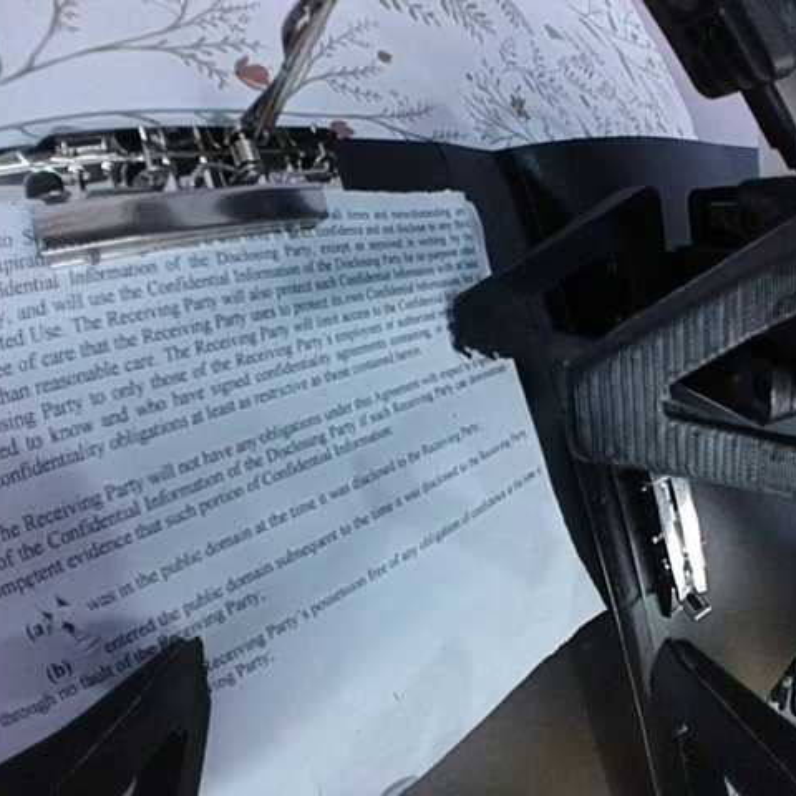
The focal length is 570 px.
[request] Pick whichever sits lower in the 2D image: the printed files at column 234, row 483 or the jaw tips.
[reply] The jaw tips are lower in the 2D image.
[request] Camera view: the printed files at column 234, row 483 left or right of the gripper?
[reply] I'd say left.
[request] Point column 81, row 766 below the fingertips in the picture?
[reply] Yes.
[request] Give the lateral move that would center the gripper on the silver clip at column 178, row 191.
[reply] Looks like 5.4 centimetres to the left.
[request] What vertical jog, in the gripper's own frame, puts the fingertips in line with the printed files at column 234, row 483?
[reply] Shift 2.2 centimetres up.
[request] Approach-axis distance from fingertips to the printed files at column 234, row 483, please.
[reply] The printed files at column 234, row 483: 2.9 centimetres.
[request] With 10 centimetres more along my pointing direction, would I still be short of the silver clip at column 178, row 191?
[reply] no
